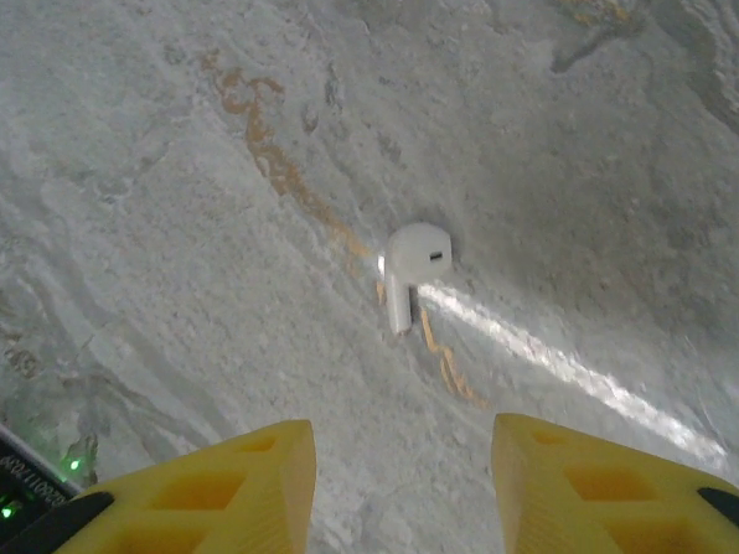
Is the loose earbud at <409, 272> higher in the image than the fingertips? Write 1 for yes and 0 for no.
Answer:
1
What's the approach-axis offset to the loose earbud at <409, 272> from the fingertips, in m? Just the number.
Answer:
0.038
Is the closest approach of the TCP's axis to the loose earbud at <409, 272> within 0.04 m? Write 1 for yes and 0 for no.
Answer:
1
